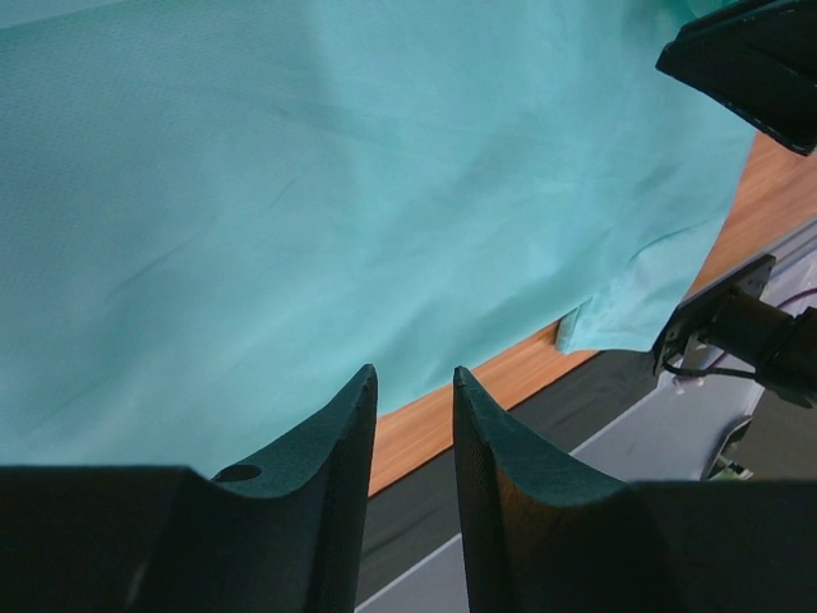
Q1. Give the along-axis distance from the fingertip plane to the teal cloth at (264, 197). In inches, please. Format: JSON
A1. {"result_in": 3.1}

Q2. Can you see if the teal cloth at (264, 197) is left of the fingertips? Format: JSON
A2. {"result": true}

